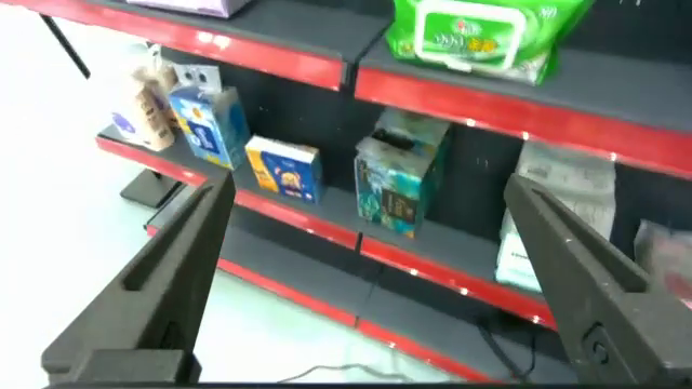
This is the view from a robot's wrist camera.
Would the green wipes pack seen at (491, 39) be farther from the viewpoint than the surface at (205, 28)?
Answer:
no
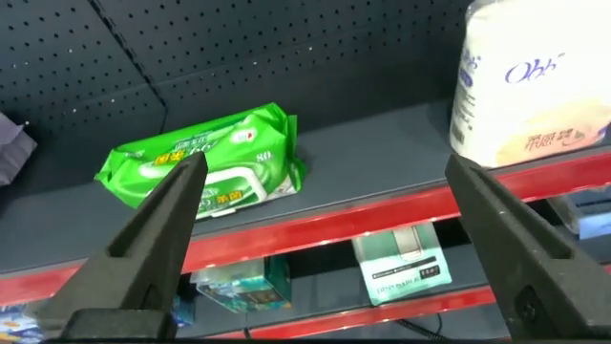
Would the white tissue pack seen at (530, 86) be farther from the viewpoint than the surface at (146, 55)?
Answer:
no
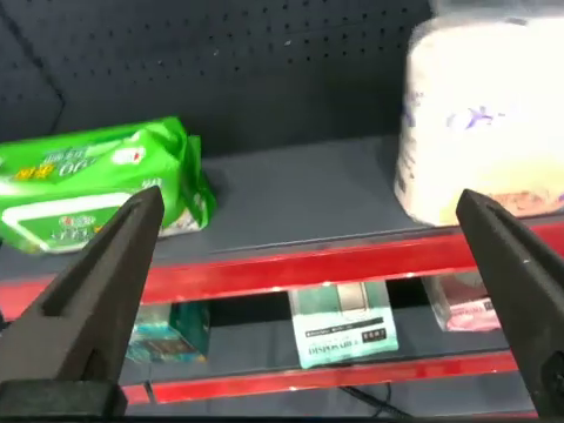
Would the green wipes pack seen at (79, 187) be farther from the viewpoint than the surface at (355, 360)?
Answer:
no
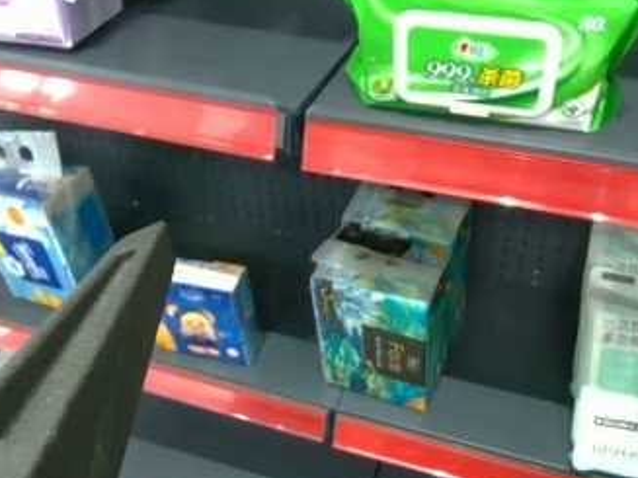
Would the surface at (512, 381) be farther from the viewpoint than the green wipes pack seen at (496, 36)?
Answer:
yes
